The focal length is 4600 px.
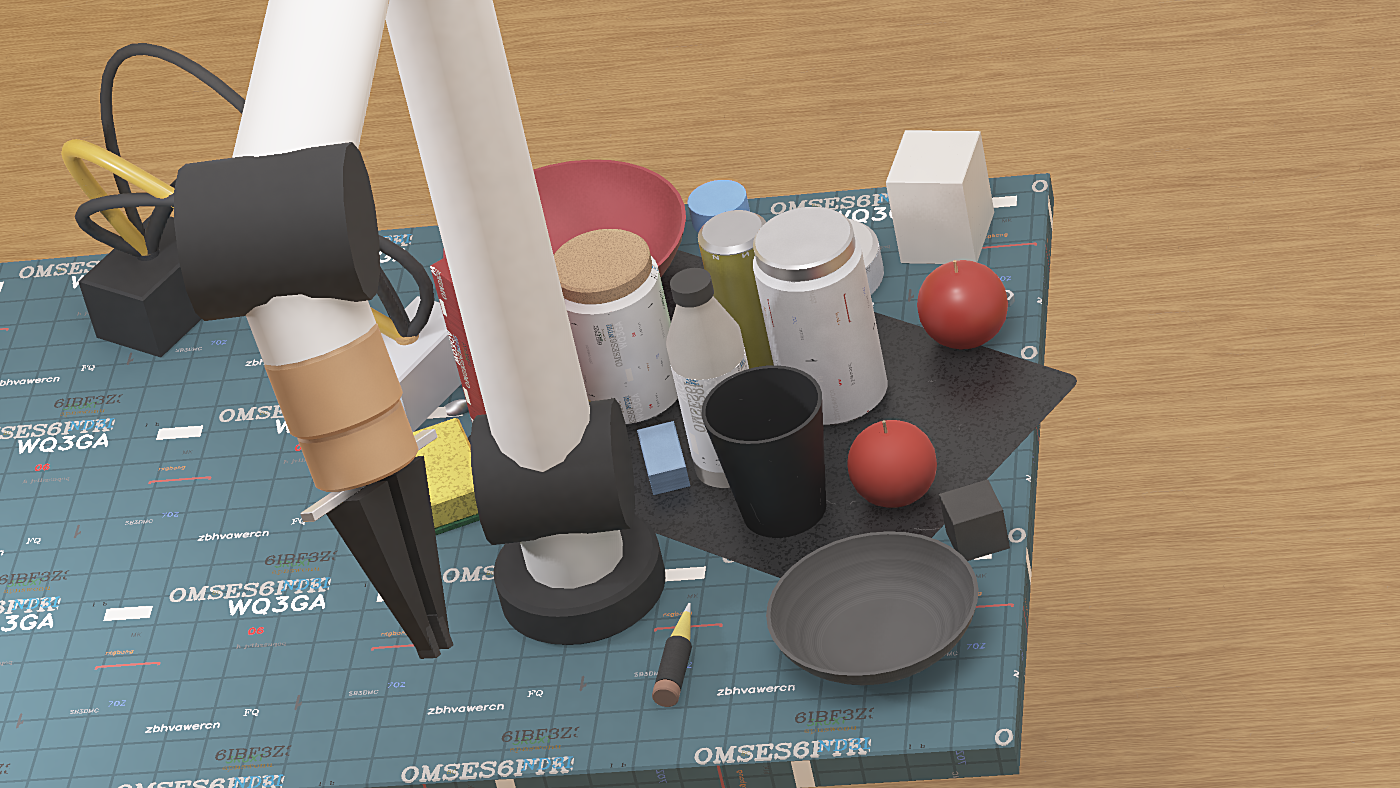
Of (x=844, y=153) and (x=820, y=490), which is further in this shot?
(x=844, y=153)

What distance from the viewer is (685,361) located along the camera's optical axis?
332.8 cm

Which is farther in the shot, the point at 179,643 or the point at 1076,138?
the point at 1076,138

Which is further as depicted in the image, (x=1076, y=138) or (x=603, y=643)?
(x=1076, y=138)

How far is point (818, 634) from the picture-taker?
324.4 centimetres

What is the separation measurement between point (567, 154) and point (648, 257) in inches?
60.55

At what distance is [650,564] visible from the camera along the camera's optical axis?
10.806 ft

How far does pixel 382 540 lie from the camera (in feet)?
8.910

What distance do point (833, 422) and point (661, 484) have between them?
0.138 meters

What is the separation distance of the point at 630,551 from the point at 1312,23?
180.1cm

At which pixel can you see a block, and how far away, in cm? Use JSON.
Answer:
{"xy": [663, 458], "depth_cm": 340.5}

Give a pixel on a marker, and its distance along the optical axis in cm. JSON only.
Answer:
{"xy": [674, 663], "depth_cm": 322.9}

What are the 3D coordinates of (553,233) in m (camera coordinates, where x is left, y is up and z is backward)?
(0.117, 0.128, -3.667)

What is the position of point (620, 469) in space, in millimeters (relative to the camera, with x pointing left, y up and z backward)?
(56, -53, -3244)

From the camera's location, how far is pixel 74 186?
5.063 metres

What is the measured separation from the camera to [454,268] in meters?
3.135

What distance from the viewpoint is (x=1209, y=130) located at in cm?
477.0

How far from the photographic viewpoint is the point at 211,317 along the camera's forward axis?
8.817 ft

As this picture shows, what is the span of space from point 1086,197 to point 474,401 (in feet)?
4.584
